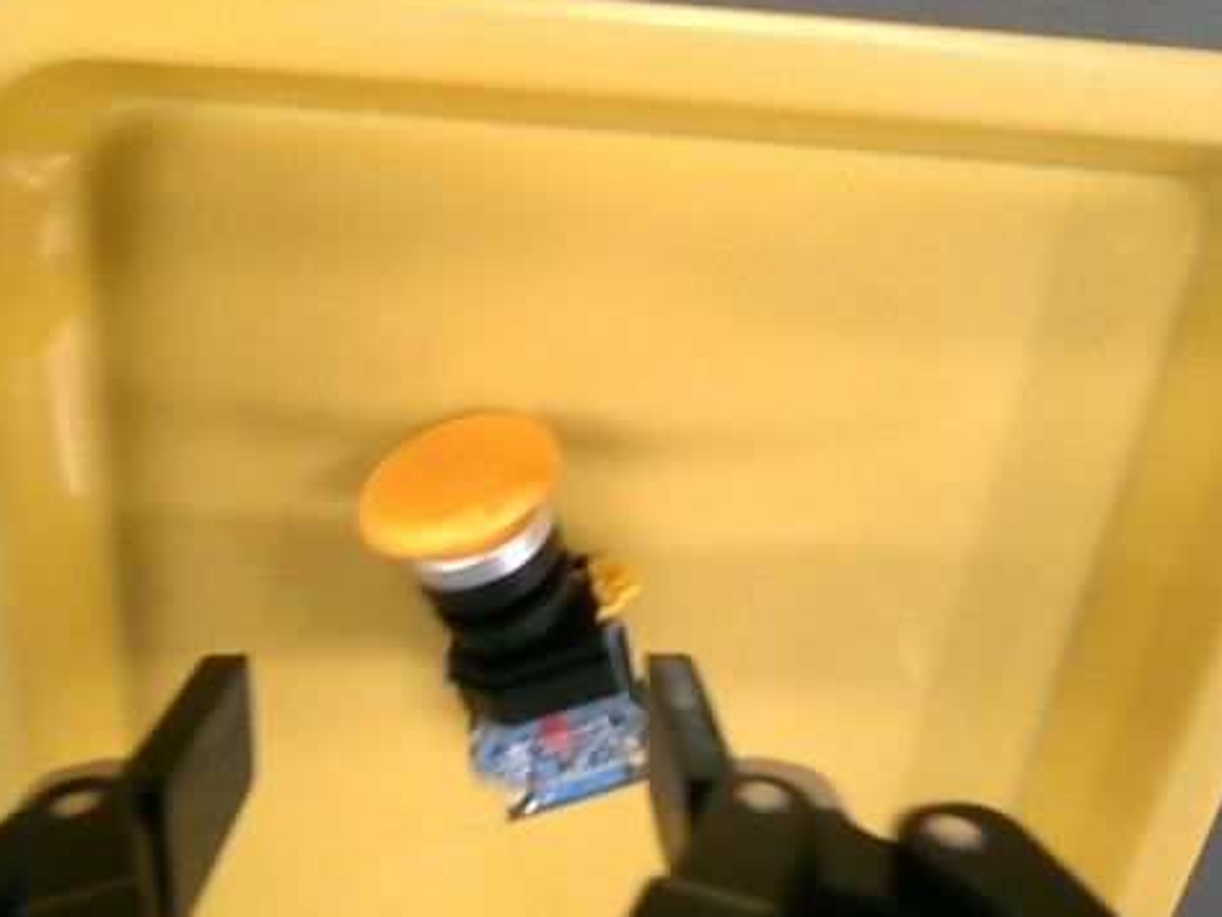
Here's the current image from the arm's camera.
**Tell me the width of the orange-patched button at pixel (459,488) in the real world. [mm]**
39 mm

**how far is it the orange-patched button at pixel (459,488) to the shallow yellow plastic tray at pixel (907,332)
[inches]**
3.8 in

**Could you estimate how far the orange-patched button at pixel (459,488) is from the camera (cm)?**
18.6 cm

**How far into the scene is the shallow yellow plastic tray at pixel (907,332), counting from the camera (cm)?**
20.4 cm

